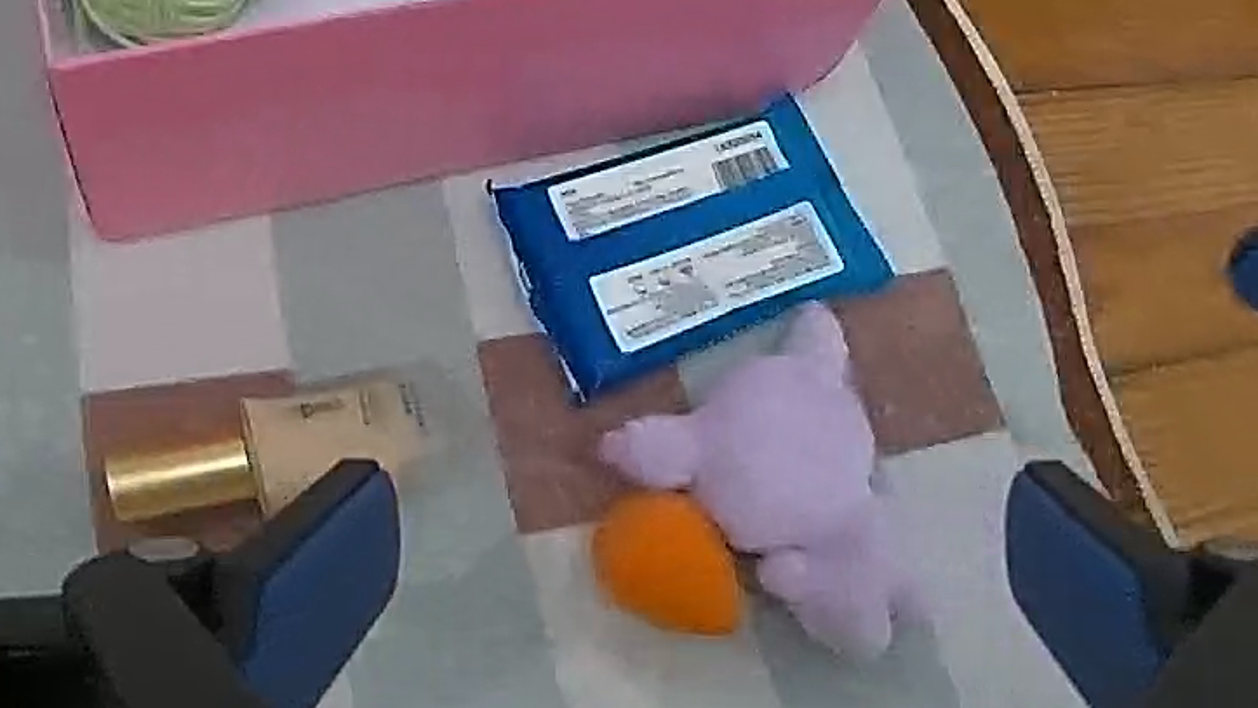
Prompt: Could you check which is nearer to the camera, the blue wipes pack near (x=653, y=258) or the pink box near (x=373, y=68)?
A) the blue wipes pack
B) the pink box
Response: B) the pink box

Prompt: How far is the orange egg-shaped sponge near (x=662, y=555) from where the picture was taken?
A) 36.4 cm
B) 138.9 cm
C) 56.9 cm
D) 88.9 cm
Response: A) 36.4 cm

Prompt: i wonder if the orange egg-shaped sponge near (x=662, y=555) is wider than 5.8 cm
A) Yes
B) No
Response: B) No

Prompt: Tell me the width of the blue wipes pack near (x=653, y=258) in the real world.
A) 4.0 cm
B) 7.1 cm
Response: B) 7.1 cm

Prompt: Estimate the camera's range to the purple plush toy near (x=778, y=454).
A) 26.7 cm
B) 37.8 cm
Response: B) 37.8 cm

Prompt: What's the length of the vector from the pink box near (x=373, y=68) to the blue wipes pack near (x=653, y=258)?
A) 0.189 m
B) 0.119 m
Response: B) 0.119 m

